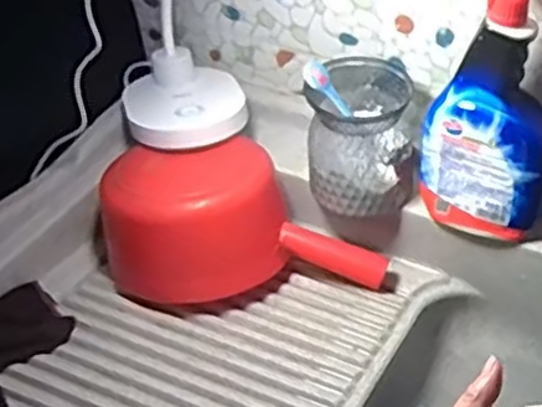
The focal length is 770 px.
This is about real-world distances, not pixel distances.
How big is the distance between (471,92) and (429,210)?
0.14 metres

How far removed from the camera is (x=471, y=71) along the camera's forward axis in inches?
26.47

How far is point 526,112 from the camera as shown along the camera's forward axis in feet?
2.20

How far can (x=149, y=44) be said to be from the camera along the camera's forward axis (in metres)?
0.97

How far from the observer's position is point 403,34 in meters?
0.77

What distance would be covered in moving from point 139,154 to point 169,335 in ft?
0.61

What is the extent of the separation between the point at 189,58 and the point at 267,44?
0.09 m

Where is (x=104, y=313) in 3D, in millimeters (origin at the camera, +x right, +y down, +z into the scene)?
(-154, 107, 784)

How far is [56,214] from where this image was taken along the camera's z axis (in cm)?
84.5

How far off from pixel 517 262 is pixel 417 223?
0.11 meters

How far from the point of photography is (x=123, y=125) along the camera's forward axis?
0.89 metres

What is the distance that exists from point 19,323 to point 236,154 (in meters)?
0.25

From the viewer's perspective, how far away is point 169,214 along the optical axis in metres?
0.74

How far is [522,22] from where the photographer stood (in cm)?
62.4

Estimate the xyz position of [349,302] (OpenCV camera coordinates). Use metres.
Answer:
(0.081, 0.101, 0.789)

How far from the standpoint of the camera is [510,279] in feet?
2.50

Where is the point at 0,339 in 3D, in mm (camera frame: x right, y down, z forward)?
(-232, 123, 739)

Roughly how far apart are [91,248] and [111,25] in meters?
0.26
